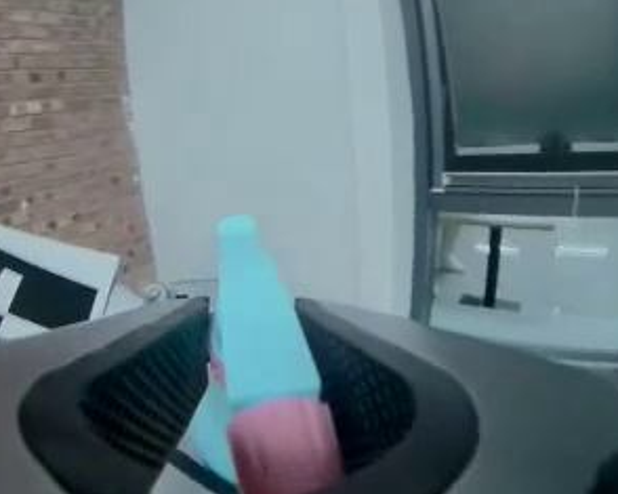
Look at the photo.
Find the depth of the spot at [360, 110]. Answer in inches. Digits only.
29.0
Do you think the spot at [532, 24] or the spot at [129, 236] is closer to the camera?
spot at [532, 24]
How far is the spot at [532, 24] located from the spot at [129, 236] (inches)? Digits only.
72.2
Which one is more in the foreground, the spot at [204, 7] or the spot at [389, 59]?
spot at [389, 59]
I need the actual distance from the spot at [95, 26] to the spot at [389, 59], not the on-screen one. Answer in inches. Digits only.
48.0
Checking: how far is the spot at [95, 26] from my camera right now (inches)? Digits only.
36.0
